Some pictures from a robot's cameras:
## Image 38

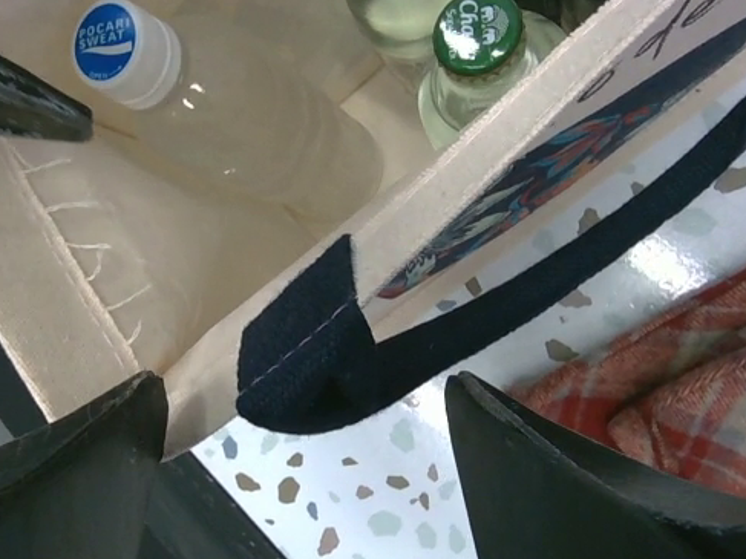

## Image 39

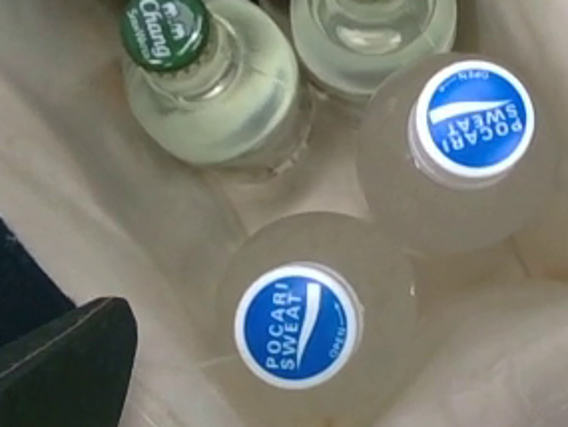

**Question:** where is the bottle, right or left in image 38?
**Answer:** left

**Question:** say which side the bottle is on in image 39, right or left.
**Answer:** right

